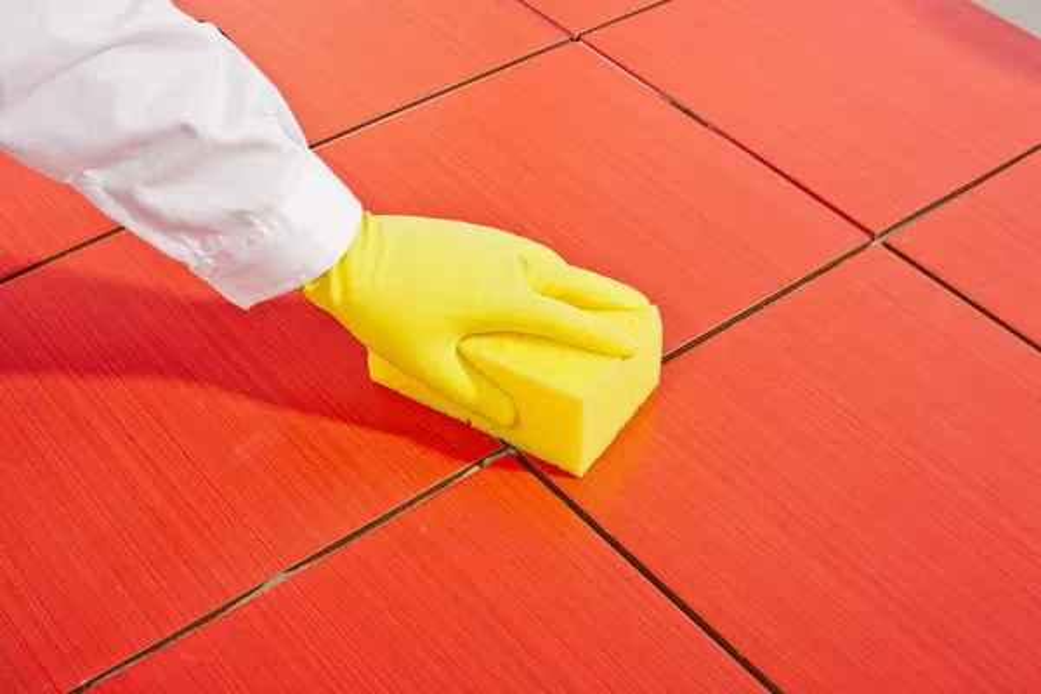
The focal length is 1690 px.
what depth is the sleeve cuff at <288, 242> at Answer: Estimated at 910 mm.
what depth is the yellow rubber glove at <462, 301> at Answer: Estimated at 934 mm.
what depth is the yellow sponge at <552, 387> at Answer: Estimated at 914 mm.
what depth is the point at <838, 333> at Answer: Estimated at 1033 mm.
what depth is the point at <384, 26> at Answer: Estimated at 1277 mm.
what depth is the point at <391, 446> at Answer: Estimated at 968 mm.
